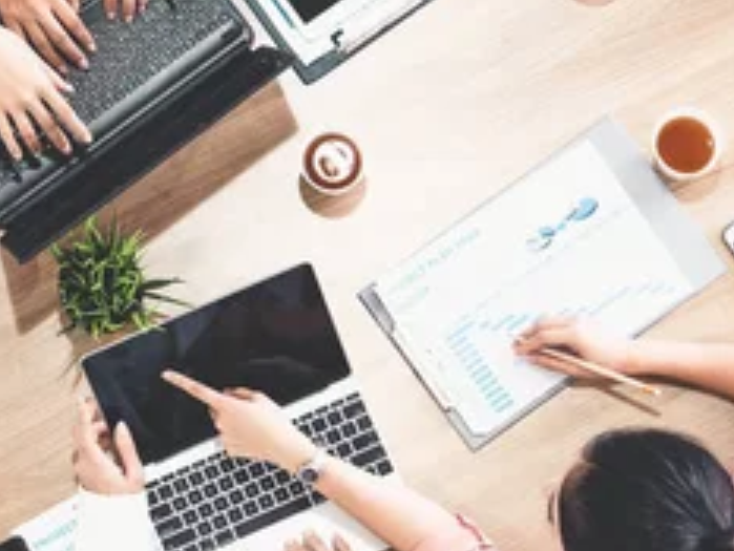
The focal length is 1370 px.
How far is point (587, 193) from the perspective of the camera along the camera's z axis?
1.73 meters

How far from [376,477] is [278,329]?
0.21 meters

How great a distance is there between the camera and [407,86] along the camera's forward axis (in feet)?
5.64

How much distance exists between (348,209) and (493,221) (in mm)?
176

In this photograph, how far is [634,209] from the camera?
5.71 feet

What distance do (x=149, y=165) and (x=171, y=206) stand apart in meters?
0.09

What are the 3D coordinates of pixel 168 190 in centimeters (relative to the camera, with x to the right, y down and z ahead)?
(-24, -10, 166)

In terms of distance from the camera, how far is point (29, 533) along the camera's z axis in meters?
1.56

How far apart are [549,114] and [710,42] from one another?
0.72 ft

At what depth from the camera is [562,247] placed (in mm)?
1717

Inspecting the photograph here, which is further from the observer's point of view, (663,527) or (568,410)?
(568,410)

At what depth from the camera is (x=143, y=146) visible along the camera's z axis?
159 cm

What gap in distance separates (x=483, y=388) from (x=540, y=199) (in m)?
0.24

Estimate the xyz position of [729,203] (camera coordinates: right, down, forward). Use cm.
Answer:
(43, -9, 176)

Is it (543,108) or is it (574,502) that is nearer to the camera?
(574,502)

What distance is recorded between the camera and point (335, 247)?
5.51ft

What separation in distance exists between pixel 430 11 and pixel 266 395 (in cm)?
52

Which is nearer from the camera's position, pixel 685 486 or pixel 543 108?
pixel 685 486

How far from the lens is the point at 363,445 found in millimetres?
1644

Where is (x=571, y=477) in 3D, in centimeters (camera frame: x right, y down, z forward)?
(21, 21, 148)

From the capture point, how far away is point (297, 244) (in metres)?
1.67
